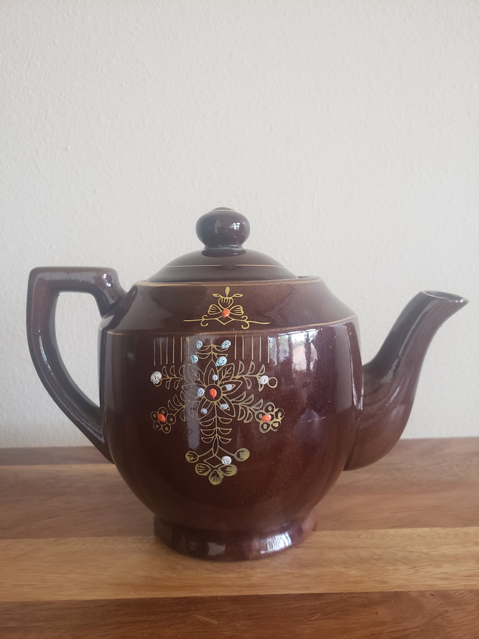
> quick q: the teapot handle at 48,341 under 0.49 meters from the cam? Return a boolean.
true
> Can you tell if the teapot at 231,389 is closer to the camera than the teapot spout at 397,375? Return a boolean.
true
> Find the distance between the teapot foot base at 232,541 and the camera. Give it in metres. Digits only.
0.35
> Do you think the point at 136,217 or the teapot lid at 222,253 is closer to the camera?
teapot lid at 222,253
> Tell me if the point at 88,239 is farther away than the point at 253,338. Return a boolean.
true
